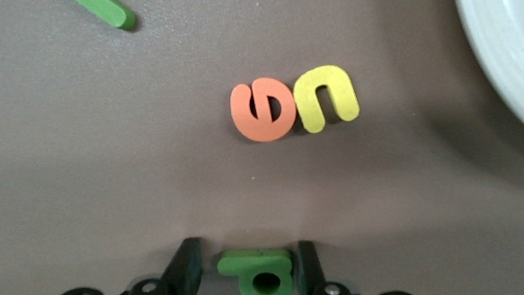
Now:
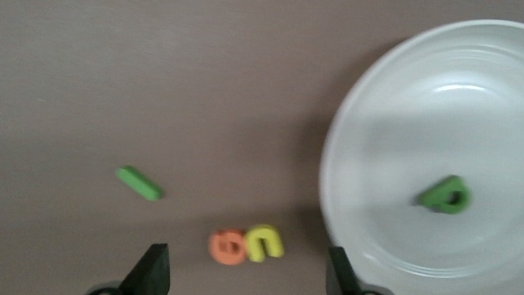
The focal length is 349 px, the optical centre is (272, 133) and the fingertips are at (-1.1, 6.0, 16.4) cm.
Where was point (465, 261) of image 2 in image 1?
out of view
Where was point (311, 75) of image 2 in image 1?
out of view
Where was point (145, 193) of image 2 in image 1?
[107, 13]
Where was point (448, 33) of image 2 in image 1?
out of view
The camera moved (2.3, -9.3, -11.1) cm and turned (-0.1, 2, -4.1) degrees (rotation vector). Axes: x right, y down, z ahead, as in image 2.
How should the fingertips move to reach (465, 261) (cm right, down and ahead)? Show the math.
In image 1: out of view, so can't triangulate
Estimated depth ≈ 25.1 cm
Right of the camera ≈ 14.0 cm
Down from the camera ≈ 9.3 cm
Offset = (right, down, depth) - fingertips = (14.0, 9.3, 25.1) - (-1.1, 6.0, 16.4) = (15.1, 3.3, 8.7) cm
Would the fingertips close on that exact spot? no
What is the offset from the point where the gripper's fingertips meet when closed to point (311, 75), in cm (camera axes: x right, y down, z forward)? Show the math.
In image 1: out of view, so can't triangulate
Estimated depth ≈ 23.7 cm
Right of the camera = (x - centre x) * depth / focal length = (311 - 272) * 23.7 / 349 = 2.6 cm
Down from the camera = (y - centre y) * depth / focal length = (75 - 133) * 23.7 / 349 = -3.9 cm
Offset = (right, down, depth) - fingertips = (2.6, -3.9, 23.7) - (-1.1, 6.0, 16.4) = (3.7, -9.9, 7.3) cm
Would the fingertips close on that exact spot? no
